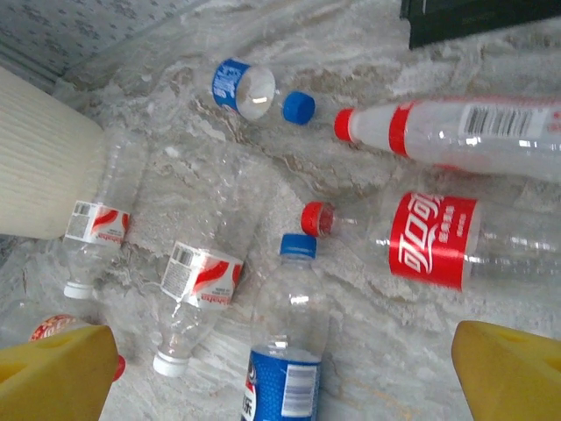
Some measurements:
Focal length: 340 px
how should u move the fingers to reach the red cap located at (342, 120) (side, height, depth)
Give it in cm. Answer in JSON. Count right and down and forward as positive. -> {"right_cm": 5.4, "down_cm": -1.5, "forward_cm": 24.1}
Robot self-check: advance 10 cm in gripper direction; still short of the bottle located at (291, 310)? Answer in JSON. -> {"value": true}
The gripper needs to line up with the bottle located at (291, 310); what side-to-side move does that take? Give it in cm. Answer in JSON. Positive means right. -> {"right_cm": 0.7}
